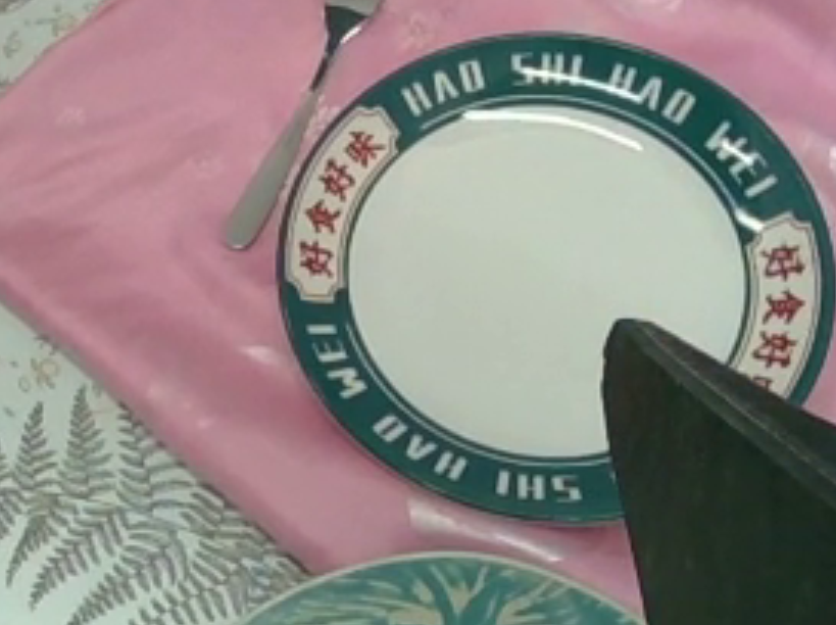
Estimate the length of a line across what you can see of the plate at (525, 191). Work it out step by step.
True size ≈ 19.9 cm
Opposite edges: (329, 408), (766, 126)
Apparent size = √((766 - 329)² + (408 - 126)²) = 520 px
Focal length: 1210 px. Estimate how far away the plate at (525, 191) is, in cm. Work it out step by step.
Distance from the camera = focal length · true size / apparent size = 1210 · 19.9 / 520 = 46.3 cm
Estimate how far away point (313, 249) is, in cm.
46.0
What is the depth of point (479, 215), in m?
0.468
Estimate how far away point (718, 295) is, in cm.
44.0
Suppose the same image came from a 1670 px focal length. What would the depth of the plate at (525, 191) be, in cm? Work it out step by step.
Distance from the camera = focal length · true size / apparent size = 1670 · 19.9 / 520 = 63.9 cm
